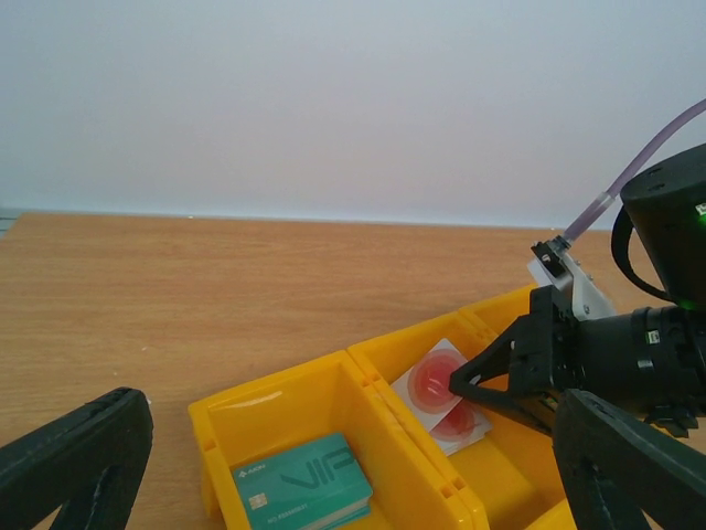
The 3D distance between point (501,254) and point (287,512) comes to 48 centimetres.
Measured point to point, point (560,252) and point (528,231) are 46 centimetres apart.
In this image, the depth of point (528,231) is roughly 72 centimetres.
